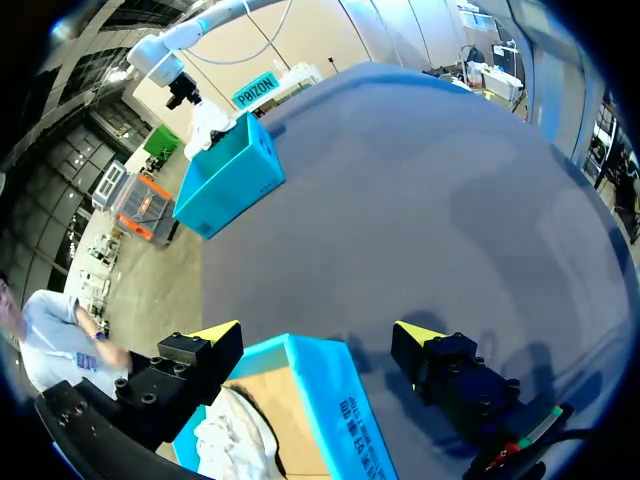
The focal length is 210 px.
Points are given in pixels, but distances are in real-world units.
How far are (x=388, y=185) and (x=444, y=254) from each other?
0.17 m

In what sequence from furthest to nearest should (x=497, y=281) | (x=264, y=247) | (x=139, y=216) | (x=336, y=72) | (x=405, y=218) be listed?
(x=139, y=216)
(x=336, y=72)
(x=264, y=247)
(x=405, y=218)
(x=497, y=281)

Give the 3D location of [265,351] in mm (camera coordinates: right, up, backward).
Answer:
(-52, -106, -187)

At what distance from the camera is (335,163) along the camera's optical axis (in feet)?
1.54

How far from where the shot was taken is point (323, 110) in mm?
645

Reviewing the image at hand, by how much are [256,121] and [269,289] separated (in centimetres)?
58.6

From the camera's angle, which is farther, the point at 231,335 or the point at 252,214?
the point at 252,214

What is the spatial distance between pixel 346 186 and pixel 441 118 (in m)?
0.31

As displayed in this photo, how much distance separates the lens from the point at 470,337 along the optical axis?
20.5 centimetres

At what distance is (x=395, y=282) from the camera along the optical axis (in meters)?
0.29

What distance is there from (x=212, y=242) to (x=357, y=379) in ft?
1.72

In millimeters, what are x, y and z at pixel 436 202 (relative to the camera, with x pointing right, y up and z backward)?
(200, 72, -313)

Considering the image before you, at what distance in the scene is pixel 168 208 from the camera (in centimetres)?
263.4

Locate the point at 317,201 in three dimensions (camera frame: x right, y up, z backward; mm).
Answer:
(-2, 91, -439)

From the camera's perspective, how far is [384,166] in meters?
0.40

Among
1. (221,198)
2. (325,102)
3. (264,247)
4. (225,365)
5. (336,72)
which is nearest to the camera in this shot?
(225,365)

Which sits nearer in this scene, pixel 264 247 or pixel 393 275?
pixel 393 275

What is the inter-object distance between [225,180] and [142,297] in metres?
3.59

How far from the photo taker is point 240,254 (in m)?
0.48

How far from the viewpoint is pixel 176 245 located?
251.3 cm

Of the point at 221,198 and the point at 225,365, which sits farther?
the point at 221,198

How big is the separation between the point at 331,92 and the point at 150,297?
3368 mm

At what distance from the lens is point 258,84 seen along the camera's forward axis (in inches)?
52.28
